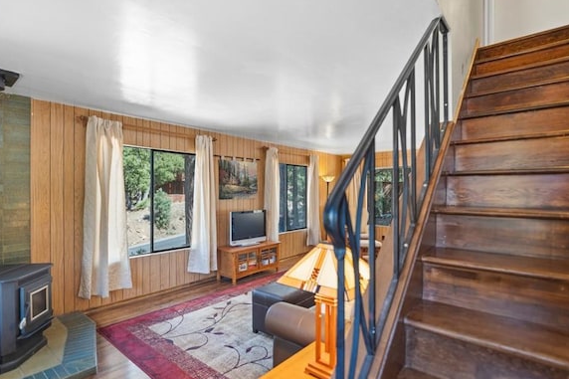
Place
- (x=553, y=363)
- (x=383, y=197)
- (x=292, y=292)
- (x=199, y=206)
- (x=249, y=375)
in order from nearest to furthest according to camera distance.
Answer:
(x=553, y=363)
(x=249, y=375)
(x=292, y=292)
(x=199, y=206)
(x=383, y=197)

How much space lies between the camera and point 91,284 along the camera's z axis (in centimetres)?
323

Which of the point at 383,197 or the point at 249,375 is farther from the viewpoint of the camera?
the point at 383,197

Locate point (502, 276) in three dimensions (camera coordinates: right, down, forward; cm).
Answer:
(75, 30, 111)

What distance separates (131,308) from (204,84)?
2.73 metres

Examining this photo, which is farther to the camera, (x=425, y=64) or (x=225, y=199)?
(x=225, y=199)

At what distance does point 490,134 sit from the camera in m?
1.75

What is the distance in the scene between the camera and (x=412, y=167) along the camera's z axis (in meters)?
1.31

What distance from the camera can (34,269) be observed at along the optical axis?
8.27 feet

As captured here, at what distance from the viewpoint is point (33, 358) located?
232cm

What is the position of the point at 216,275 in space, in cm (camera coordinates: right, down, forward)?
(-105, 131, 471)

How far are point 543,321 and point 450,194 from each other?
647mm

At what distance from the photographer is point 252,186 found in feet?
17.7

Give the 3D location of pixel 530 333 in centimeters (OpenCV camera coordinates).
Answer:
(74, 43, 97)

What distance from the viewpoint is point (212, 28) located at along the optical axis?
1715mm

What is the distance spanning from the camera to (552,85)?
70.8 inches

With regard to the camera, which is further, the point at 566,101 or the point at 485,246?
the point at 566,101

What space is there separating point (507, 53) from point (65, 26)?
3101mm

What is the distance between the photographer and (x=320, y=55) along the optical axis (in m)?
2.11

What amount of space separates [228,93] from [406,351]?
248 centimetres

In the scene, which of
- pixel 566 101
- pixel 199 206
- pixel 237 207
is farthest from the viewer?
pixel 237 207

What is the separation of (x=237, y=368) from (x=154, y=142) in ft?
9.40

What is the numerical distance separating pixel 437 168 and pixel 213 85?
1.93 m
